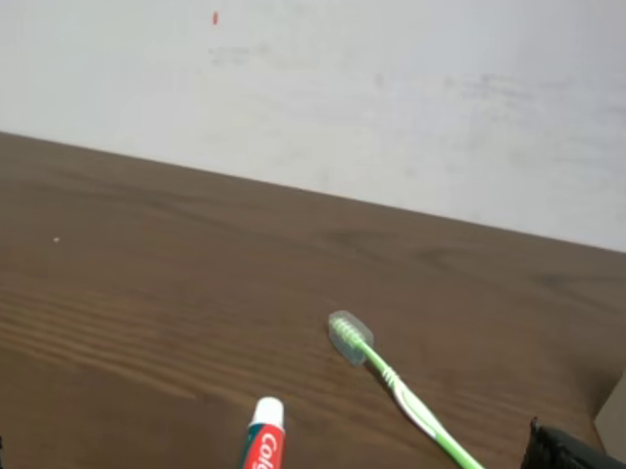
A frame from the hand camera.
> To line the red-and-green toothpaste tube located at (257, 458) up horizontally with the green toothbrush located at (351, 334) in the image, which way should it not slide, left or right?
left
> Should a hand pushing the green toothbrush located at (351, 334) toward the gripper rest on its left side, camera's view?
no
